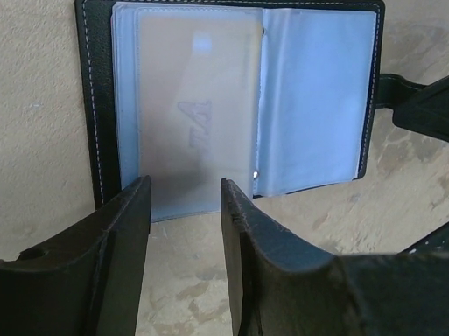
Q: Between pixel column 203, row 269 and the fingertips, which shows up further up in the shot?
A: the fingertips
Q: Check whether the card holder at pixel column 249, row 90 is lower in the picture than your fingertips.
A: no
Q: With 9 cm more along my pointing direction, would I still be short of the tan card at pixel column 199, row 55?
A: no
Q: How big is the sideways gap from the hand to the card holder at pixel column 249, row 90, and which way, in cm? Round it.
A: 3 cm to the right
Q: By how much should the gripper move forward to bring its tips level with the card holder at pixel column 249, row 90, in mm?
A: 41 mm
